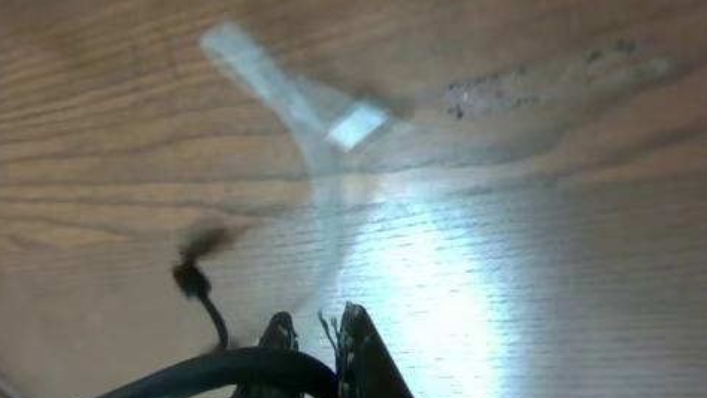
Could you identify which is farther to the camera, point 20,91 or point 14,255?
point 14,255

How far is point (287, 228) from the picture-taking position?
25.7cm

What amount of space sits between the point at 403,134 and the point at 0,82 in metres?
0.239

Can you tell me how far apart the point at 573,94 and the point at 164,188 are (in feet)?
0.686

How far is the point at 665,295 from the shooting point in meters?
0.222

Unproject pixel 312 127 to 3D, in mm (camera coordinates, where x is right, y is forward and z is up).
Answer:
(-20, 231, 34)

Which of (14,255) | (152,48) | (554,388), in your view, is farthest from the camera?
(14,255)

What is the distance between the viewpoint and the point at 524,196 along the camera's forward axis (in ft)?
0.719

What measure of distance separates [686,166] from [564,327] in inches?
3.53

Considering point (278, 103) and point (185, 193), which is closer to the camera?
point (278, 103)

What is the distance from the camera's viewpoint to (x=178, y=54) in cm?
23.2

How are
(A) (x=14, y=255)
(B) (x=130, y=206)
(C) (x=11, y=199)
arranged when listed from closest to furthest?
1. (B) (x=130, y=206)
2. (C) (x=11, y=199)
3. (A) (x=14, y=255)

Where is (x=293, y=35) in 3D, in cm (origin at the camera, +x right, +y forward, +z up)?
(-2.8, 21.5, 7.4)

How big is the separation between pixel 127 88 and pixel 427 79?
0.157 m

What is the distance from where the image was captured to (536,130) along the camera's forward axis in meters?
0.207

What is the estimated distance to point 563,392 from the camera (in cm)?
25.4

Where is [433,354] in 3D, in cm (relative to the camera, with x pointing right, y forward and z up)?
(4.2, 26.6, -8.3)

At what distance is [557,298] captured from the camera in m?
0.235

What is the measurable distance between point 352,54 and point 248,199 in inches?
3.75

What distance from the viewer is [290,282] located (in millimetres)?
271

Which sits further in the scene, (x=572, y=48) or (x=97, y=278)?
(x=97, y=278)

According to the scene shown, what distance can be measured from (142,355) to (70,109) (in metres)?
0.174

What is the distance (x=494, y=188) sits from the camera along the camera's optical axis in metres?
0.221
